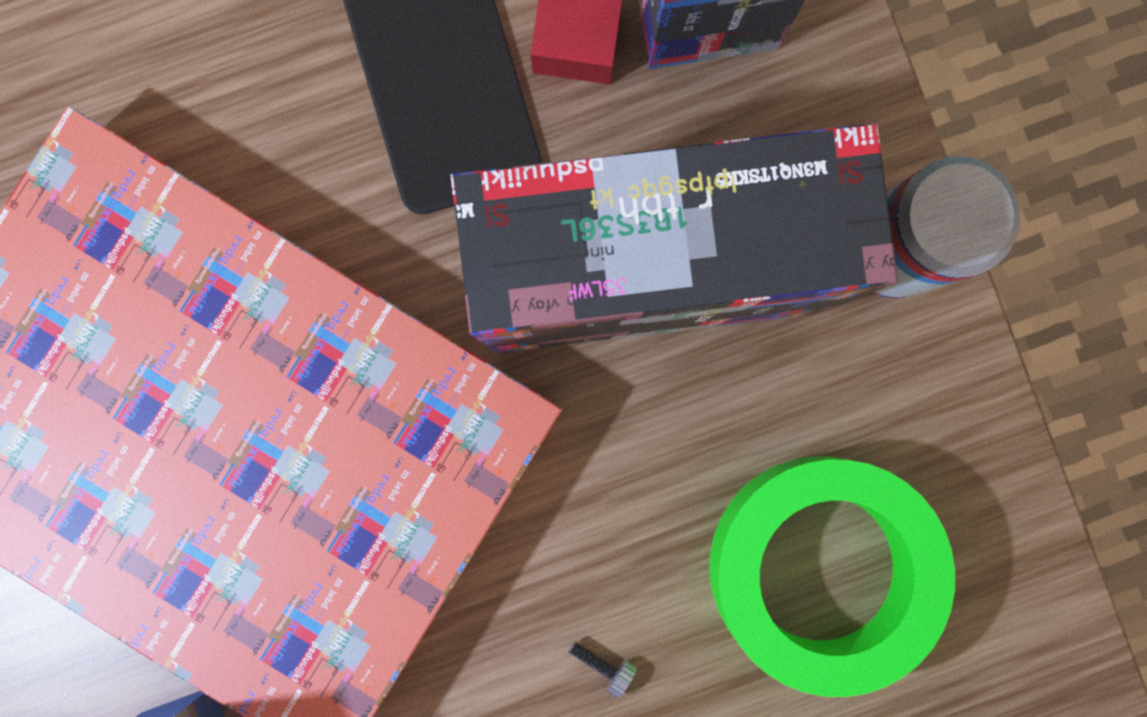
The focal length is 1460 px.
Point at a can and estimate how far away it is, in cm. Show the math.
Pixel: (950, 224)
Edges: (920, 170), (956, 280)
Span in the image = sqrt((956 - 920)**2 + (280 - 170)**2) = 116 px
Actual span ~ 5.1 cm
Distance = focal length * actual span / span in the image = 1460 * 5.1 / 116 = 64.2 cm
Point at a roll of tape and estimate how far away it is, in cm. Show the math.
Pixel: (902, 608)
Edges: (711, 553), (952, 600)
Span in the image = sqrt((952 - 711)**2 + (600 - 553)**2) = 246 px
Actual span ~ 11.9 cm
Distance = focal length * actual span / span in the image = 1460 * 11.9 / 246 = 70.6 cm
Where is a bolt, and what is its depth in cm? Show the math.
Pixel: (606, 669)
Edges: (571, 645), (628, 683)
Span in the image = sqrt((628 - 571)**2 + (683 - 645)**2) = 69 px
Actual span ~ 3.5 cm
Distance = focal length * actual span / span in the image = 1460 * 3.5 / 69 = 74.1 cm
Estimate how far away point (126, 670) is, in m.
0.759
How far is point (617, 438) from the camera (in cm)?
76.4
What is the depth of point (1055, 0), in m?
1.706
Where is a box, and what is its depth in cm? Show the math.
Pixel: (673, 237)
Edges: (461, 265), (888, 213)
Span in the image = sqrt((888 - 461)**2 + (265 - 213)**2) = 430 px
Actual span ~ 16.7 cm
Distance = focal length * actual span / span in the image = 1460 * 16.7 / 430 = 56.7 cm
